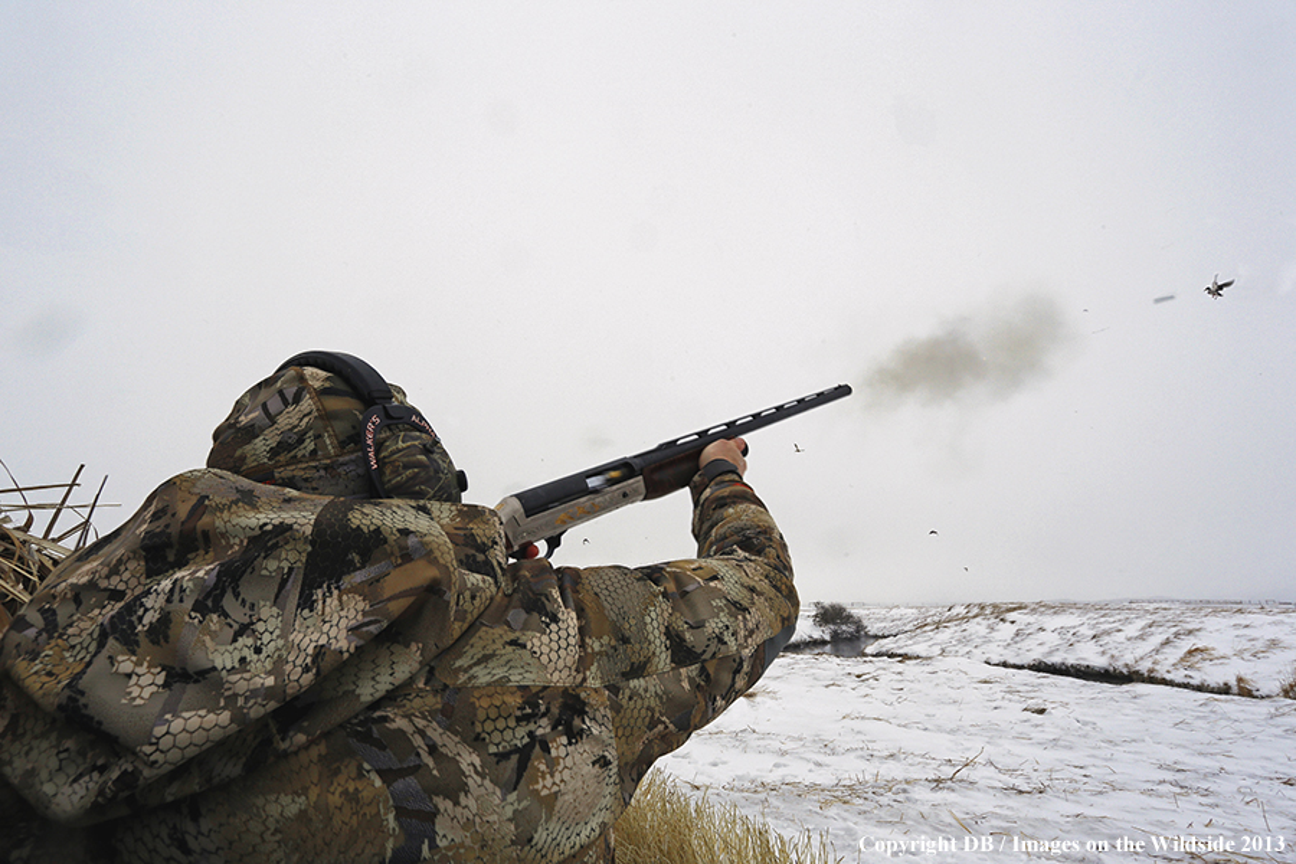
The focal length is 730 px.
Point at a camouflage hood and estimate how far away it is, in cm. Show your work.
Pixel: (326, 441)
Edge pixels: (225, 421), (455, 473)
Apparent size = sqrt((455 - 225)**2 + (473 - 421)**2) = 236 px
True size ~ 22.9 cm
Depth = focal length * true size / apparent size = 730 * 22.9 / 236 = 70.8 cm
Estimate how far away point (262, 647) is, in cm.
49.0
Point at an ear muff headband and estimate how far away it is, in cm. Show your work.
Pixel: (375, 401)
Edge pixels: (321, 352), (461, 491)
Apparent size = sqrt((461 - 321)**2 + (491 - 352)**2) = 197 px
True size ~ 19.9 cm
Depth = focal length * true size / apparent size = 730 * 19.9 / 197 = 73.7 cm
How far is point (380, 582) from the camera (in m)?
0.52
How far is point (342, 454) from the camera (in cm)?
71.5
